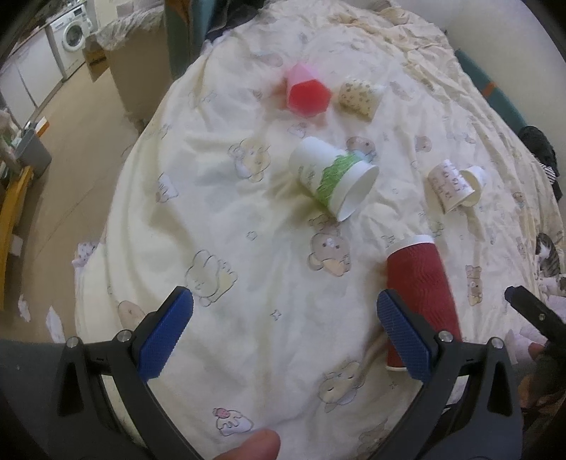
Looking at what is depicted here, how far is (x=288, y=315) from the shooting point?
18.1cm

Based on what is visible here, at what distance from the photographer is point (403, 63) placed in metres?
0.55

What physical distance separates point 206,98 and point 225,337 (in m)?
0.27

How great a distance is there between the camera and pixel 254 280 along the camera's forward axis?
19.7cm

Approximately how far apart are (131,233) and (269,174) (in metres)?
0.17

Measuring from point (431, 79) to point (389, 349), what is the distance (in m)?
0.88

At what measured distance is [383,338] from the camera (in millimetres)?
194

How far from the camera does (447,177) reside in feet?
0.88

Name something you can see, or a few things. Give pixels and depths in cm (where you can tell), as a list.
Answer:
- washing machine (72, 34)
- spotted cup (357, 97): 29.7 cm
- cat (550, 258)
- pink cup (305, 90): 26.2 cm

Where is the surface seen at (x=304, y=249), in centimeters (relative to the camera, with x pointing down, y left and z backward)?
(2.3, -2.0, -21.9)

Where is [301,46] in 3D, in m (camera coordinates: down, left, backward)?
(-0.399, -0.038, -0.358)

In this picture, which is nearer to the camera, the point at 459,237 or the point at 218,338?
the point at 218,338

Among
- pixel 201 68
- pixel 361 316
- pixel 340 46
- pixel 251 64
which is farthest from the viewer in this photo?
pixel 340 46

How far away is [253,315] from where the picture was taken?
0.572ft

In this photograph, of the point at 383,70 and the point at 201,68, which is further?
the point at 383,70

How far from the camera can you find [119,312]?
0.13 metres

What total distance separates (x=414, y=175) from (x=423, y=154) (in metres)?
0.07

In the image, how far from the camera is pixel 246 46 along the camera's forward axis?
11.52 inches
